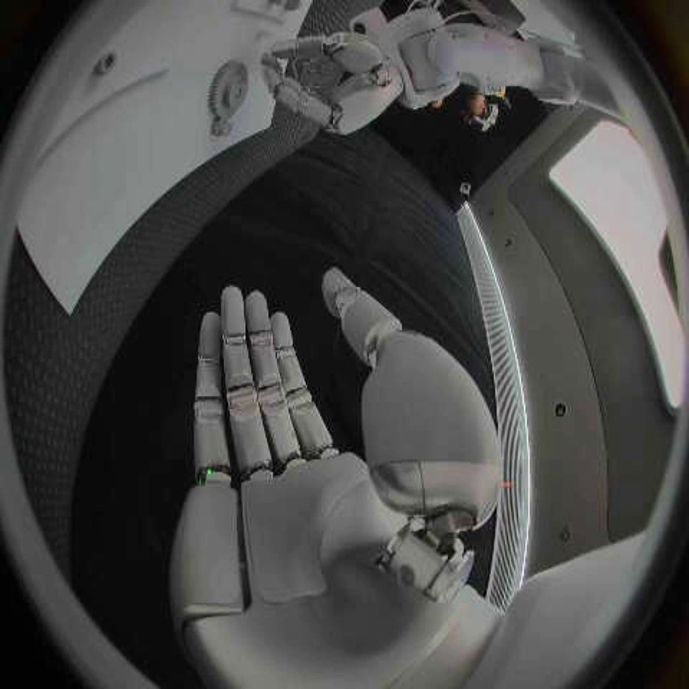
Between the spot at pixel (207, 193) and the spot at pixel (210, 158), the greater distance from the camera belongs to the spot at pixel (207, 193).
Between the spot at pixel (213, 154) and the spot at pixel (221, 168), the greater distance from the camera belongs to the spot at pixel (221, 168).
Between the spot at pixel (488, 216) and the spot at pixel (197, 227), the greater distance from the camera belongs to the spot at pixel (488, 216).
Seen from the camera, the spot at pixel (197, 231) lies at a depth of 10 inches.
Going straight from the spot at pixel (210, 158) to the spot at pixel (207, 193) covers 2 inches.
